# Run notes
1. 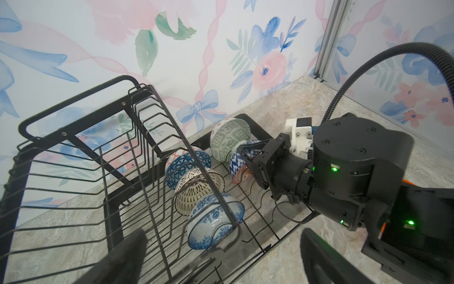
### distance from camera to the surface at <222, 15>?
From the viewpoint of this photo, the surface at <222, 15> is 37.6 cm away.

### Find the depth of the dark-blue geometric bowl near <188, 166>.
From the viewpoint of this photo, the dark-blue geometric bowl near <188, 166> is 34.5 cm away.

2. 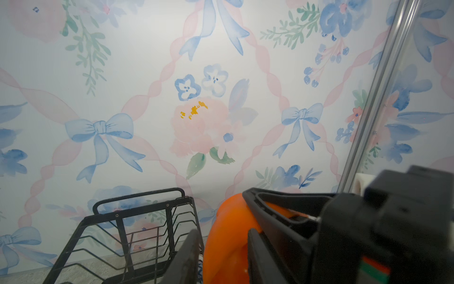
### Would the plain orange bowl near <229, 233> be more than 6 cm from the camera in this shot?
Yes

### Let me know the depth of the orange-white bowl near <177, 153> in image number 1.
The orange-white bowl near <177, 153> in image number 1 is at a depth of 34.5 cm.

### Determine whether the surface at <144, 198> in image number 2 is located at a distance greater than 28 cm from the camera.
Yes

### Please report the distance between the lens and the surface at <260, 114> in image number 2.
From the lens, the surface at <260, 114> in image number 2 is about 47.0 cm away.

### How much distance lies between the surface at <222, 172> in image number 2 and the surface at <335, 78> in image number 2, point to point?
The 3D distance between the surface at <222, 172> in image number 2 and the surface at <335, 78> in image number 2 comes to 43.6 cm.

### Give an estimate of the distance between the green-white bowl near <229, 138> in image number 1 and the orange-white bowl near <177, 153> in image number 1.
The orange-white bowl near <177, 153> in image number 1 lies at a distance from the green-white bowl near <229, 138> in image number 1 of about 12.6 cm.

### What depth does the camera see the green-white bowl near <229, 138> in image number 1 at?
The distance between the lens and the green-white bowl near <229, 138> in image number 1 is 38.5 cm.

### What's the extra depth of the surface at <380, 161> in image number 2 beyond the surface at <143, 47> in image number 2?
Depth-wise, the surface at <380, 161> in image number 2 exceeds the surface at <143, 47> in image number 2 by 17.3 cm.

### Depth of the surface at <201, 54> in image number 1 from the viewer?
Looking through the camera, the surface at <201, 54> in image number 1 is about 40.9 cm away.

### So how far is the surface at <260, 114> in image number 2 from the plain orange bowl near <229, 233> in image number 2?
The surface at <260, 114> in image number 2 and the plain orange bowl near <229, 233> in image number 2 sit about 39.4 cm from each other.

